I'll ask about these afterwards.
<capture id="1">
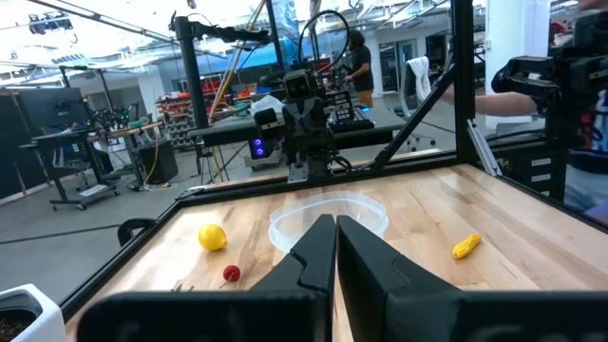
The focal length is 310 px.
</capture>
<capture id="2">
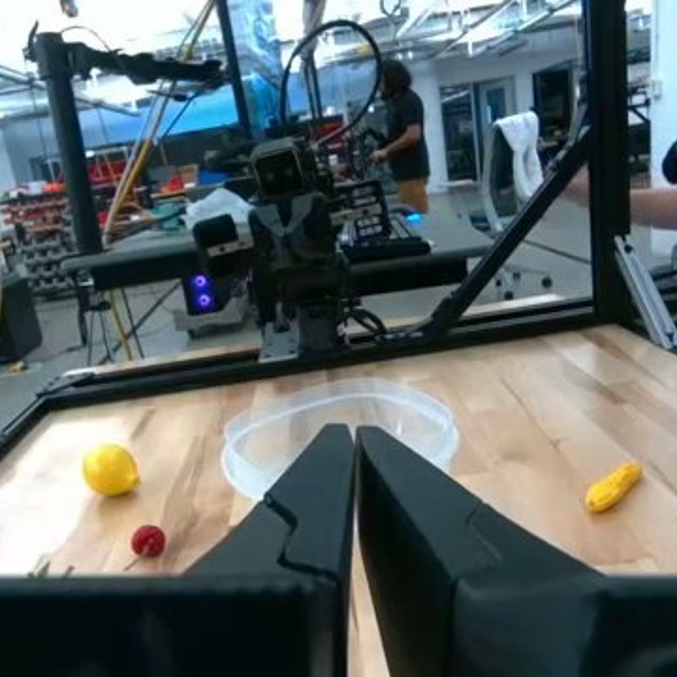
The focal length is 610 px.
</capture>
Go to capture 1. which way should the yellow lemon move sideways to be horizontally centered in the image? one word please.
right
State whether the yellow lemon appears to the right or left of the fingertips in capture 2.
left
